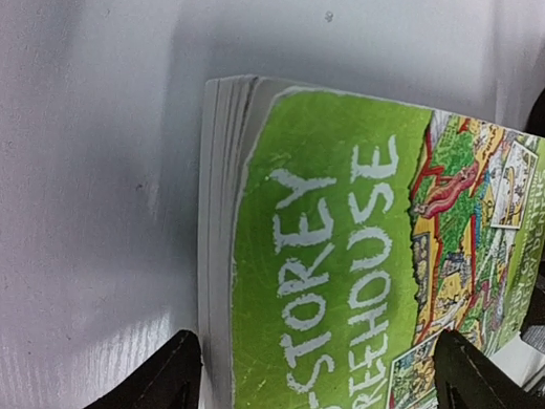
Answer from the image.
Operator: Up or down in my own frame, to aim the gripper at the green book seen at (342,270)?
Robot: up
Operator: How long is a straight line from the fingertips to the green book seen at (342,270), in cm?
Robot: 2.5 cm
